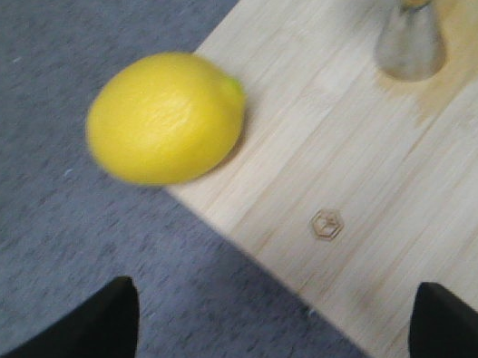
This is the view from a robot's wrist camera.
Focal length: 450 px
- how far is the lemon off the gripper centerline, left or right? Roughly is fine. Reply in plain English.
- My estimate is 2 inches to the left.
- After going 2.3 inches forward, am I still short of the lemon?
- yes
- Tell me whether the lemon is above or below the gripper axis in the wrist view, and how far. Roughly is fine. Reply in plain English.
- It's 1 inch up.
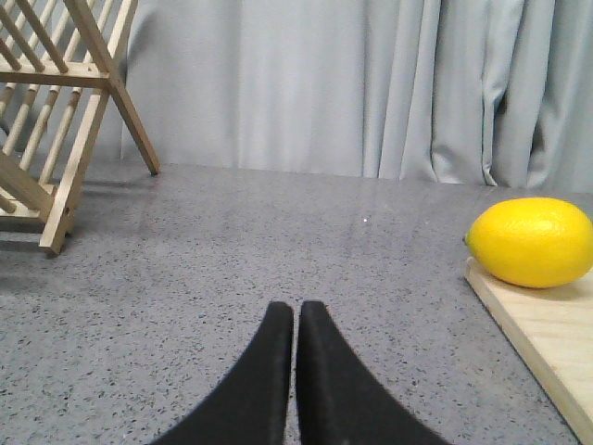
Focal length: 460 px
- how far is the lemon off the gripper centerline, left or right? Roughly is fine. Reply in plain English.
- My estimate is 7 inches to the right.
- After going 4 inches forward, am I still short of the lemon?
- yes
